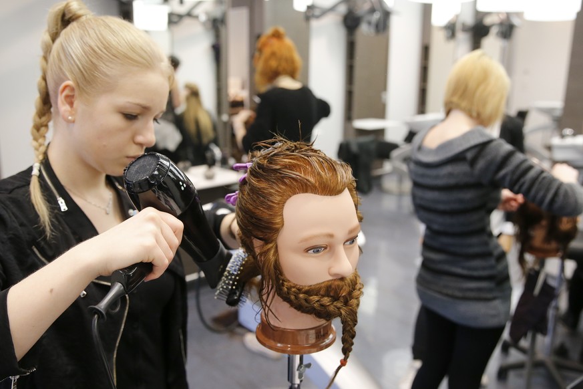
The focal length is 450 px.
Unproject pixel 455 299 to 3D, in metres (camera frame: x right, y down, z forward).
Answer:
(0.55, 0.35, 1.52)

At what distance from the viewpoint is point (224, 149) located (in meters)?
3.35

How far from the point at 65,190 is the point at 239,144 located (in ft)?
7.97

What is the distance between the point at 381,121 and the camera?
6.10 m

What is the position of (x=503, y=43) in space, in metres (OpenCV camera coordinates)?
(2.71, -1.93, 5.81)

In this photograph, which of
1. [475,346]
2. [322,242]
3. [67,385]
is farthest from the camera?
[475,346]

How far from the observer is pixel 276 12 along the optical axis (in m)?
4.46

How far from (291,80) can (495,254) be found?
121cm

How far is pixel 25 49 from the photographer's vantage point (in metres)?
1.01

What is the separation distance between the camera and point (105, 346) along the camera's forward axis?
0.81 metres

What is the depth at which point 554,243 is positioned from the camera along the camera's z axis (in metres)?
1.79

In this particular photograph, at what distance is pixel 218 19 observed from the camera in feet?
10.2

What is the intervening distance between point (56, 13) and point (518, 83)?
610 cm

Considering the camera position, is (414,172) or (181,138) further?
(181,138)

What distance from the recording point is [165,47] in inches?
110

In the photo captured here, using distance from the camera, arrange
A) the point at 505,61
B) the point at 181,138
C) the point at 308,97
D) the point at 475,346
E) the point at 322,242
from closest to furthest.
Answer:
the point at 322,242
the point at 475,346
the point at 308,97
the point at 181,138
the point at 505,61

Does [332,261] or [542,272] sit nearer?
[332,261]

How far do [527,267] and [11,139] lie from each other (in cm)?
192

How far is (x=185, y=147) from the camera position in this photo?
3.03 m

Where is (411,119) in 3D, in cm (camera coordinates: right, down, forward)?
(144, -90, 544)

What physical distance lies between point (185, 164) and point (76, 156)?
7.27 ft

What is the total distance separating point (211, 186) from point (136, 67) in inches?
81.8
